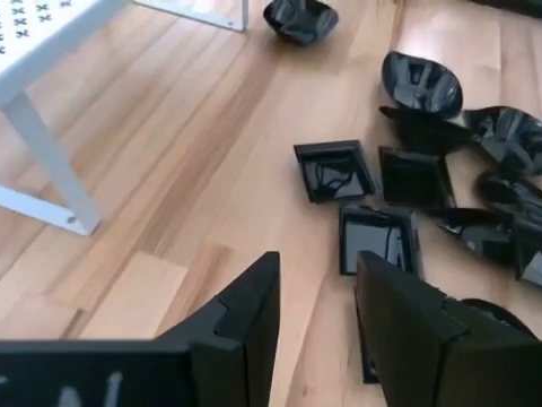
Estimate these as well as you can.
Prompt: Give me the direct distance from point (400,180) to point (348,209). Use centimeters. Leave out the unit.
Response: 5.7

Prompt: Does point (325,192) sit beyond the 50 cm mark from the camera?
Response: no

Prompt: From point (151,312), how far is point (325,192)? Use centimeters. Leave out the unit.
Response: 15.9

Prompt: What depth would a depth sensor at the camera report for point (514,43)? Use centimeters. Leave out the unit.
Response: 47.9

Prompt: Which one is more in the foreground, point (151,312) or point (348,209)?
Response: point (151,312)

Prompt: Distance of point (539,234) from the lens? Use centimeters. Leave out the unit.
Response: 28.0

